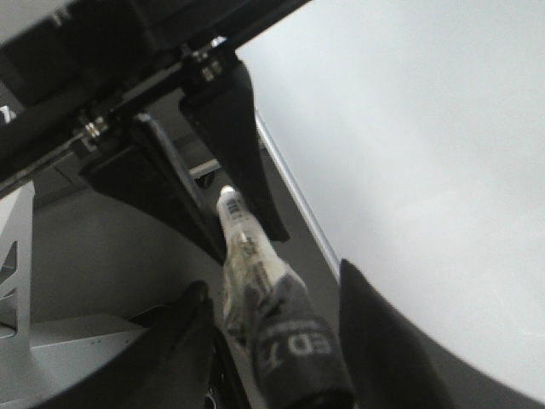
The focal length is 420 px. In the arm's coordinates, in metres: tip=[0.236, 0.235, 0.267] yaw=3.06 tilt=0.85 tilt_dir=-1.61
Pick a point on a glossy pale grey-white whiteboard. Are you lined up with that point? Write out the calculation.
Glossy pale grey-white whiteboard: at (402, 108)
Going straight down, the gripper lands at: (280, 309)
Error right in the image ≈ 0.102 m
Error up in the image ≈ 0.209 m
Image right, in the arm's axes = (cos(yaw), sin(yaw)) = (cos(3.06), sin(3.06)) = (-0.997, 0.082)
Image up, in the arm's axes = (-sin(yaw), cos(yaw)) = (-0.082, -0.997)
Move = error right × image right + error up × image up = 0.102 × (-0.997, 0.082) + 0.209 × (-0.082, -0.997) = (-0.119, -0.200) m
New position = tip + move = (0.236, 0.235) + (-0.119, -0.200) = (0.117, 0.035) m
Distance to move = √((-0.119)² + (-0.200)²) = 0.233 m
Lined up (within 0.02 m)? 0.233 ≥ 0.02, so no
